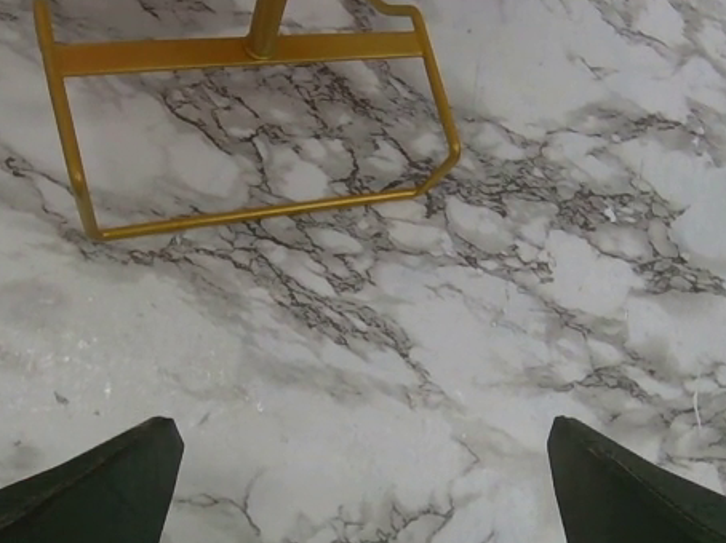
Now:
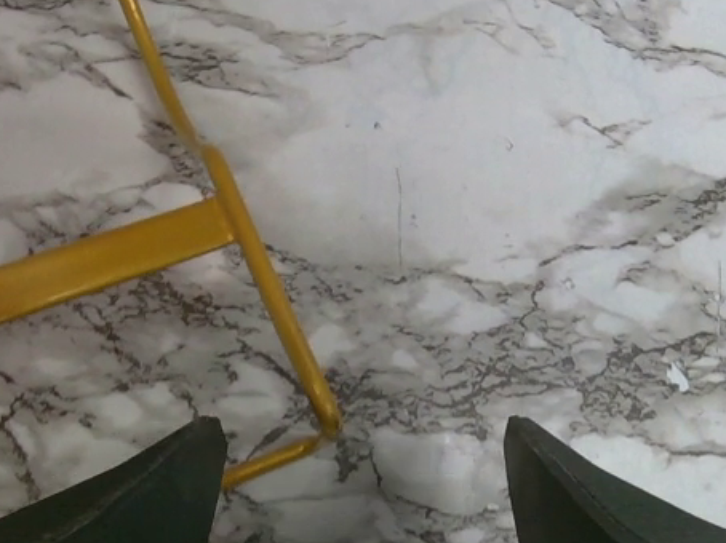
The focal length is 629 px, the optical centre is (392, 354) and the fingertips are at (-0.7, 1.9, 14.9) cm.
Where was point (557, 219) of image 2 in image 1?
[559, 111]
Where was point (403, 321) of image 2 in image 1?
[470, 143]
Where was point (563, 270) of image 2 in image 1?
[559, 139]
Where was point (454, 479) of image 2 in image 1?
[486, 233]
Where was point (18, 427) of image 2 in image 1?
[259, 142]
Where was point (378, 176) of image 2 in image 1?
[466, 59]
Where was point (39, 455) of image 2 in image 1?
[269, 161]
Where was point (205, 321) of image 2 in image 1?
[365, 113]
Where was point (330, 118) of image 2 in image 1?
[444, 20]
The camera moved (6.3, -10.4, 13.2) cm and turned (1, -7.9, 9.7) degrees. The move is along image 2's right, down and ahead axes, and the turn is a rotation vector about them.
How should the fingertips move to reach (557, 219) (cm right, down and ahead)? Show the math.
Same point in image 1: (559, 111)
Lens distortion: small
Without the rotation = (559, 111) rotated by (-1, 7.9, -9.7) degrees = (609, 80)
Disparity in y = 80 - 219 = -139 px
Pixels from centre = 80 - 354 = -274 px
Depth = (focal length * move down - pixels from centre * move ahead) / disparity = (629 * (-10.4) - (-274) * 13.2) / (-139) = (-6541.6 - (-3616.8)) / (-139) = -2924.8 / (-139) = 21.0 cm
Right of the camera = (x - centre x) * depth / focal length = (557 - 392) * 21.0 / 629 = 5.5 cm
Down from the camera = (y - centre y) * depth / focal length = (219 - 354) * 21.0 / 629 = -4.5 cm
Offset = (right, down, depth) - fingertips = (5.5, -4.5, 21.0) - (-0.7, 1.9, 14.9) = (6.2, -6.4, 6.1) cm
Between the fingers? no
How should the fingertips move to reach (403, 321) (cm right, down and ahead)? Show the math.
Same point in image 1: (470, 143)
Lens distortion: small
Without the rotation = (470, 143) rotated by (-1, 7.9, -9.7) degrees = (522, 133)
Disparity in y = 133 - 321 = -188 px
Pixels from centre = 133 - 354 = -221 px
Depth = (focal length * move down - pixels from centre * move ahead) / disparity = (629 * (-10.4) - (-221) * 13.2) / (-188) = (-6541.6 - (-2917.2)) / (-188) = -3624.4 / (-188) = 19.3 cm
Right of the camera = (x - centre x) * depth / focal length = (403 - 392) * 19.3 / 629 = 0.3 cm
Down from the camera = (y - centre y) * depth / focal length = (321 - 354) * 19.3 / 629 = -1.0 cm
Offset = (right, down, depth) - fingertips = (0.3, -1.0, 19.3) - (-0.7, 1.9, 14.9) = (1.0, -2.9, 4.4) cm
Between the fingers? no
